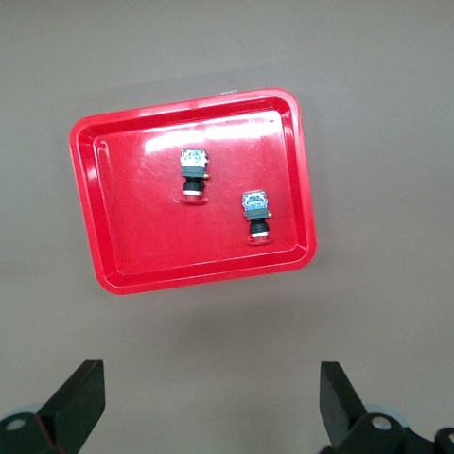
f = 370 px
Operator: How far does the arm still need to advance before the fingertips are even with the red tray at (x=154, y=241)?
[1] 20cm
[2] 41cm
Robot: 2
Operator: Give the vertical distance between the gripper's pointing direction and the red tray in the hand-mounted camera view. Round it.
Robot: 1cm up
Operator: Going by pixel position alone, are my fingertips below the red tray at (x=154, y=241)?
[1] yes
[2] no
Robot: 1
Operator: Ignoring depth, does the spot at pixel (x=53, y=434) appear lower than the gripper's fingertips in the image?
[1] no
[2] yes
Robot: 2
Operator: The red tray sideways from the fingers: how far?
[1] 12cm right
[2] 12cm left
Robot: 2
